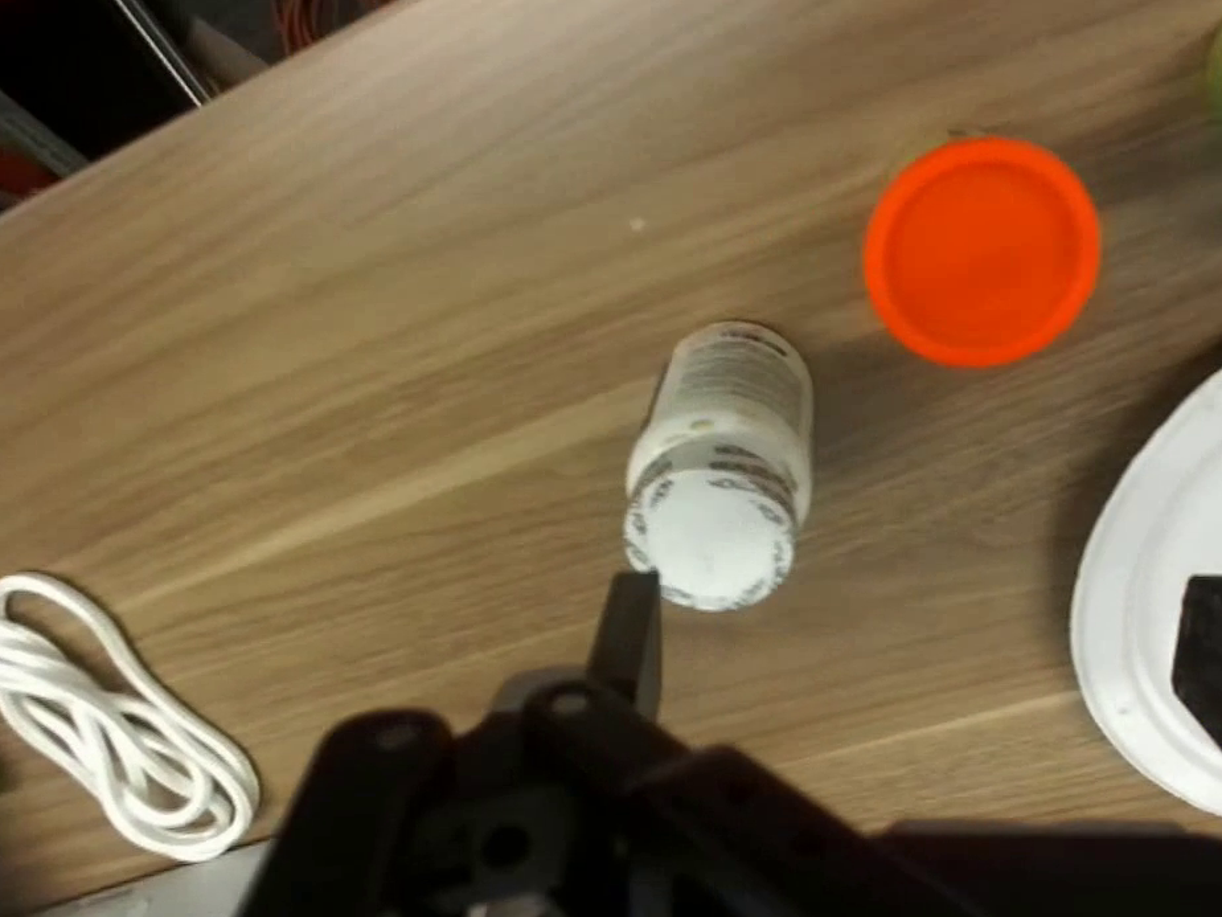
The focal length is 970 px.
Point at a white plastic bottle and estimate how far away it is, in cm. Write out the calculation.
Position in the image: (720, 459)
Edge pixels: (630, 461), (811, 470)
Apparent span = √((811 − 630)² + (470 − 461)²) = 181 px
Physical span ≈ 4.4 cm
Distance from the camera = focal length × physical span / apparent span = 970 × 4.4 / 181 = 23.6 cm
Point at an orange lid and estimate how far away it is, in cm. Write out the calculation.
Position in the image: (984, 225)
Edge pixels: (864, 252), (1099, 252)
Apparent span = 1099 − 864 = 235 px
Physical span ≈ 5.0 cm
Distance from the camera = focal length × physical span / apparent span = 970 × 5.0 / 235 = 20.6 cm
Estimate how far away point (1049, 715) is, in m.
0.349
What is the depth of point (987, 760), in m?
0.363
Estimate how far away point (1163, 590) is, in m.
0.310
